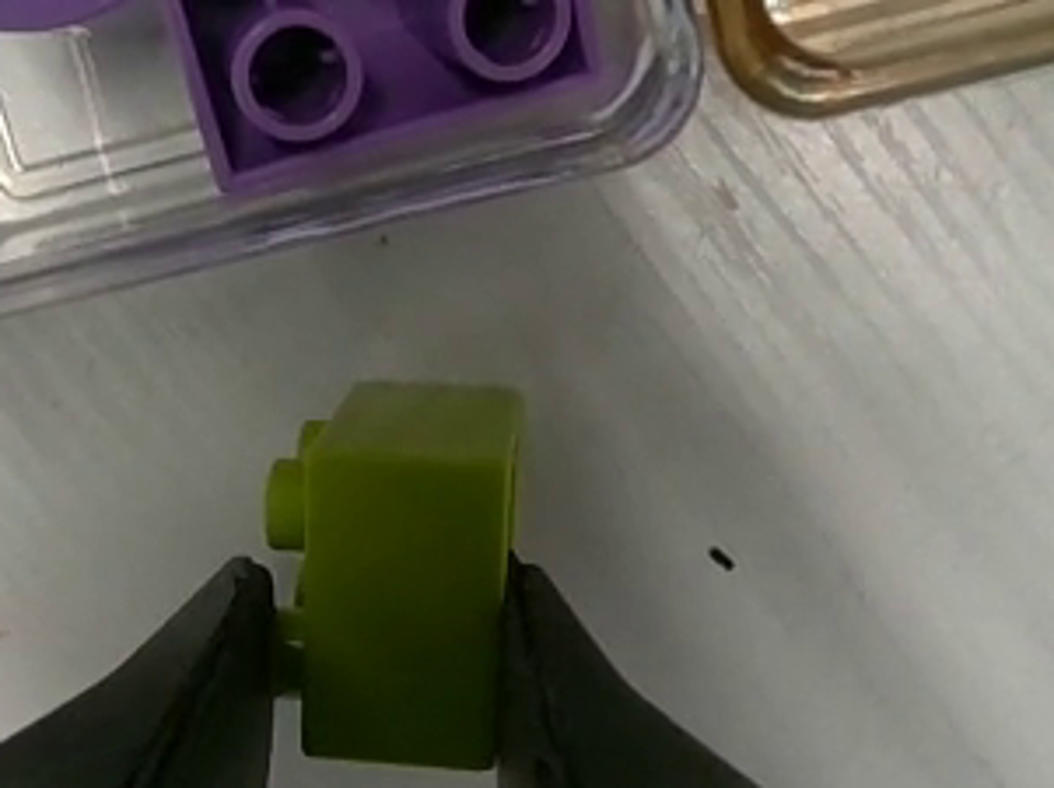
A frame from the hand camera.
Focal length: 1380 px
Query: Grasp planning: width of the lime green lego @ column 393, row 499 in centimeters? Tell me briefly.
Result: Something like 1.9 cm.
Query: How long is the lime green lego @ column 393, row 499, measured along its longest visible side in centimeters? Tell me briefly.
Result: 3.8 cm, roughly.
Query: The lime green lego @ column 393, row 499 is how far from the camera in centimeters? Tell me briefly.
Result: 12.8 cm, roughly.
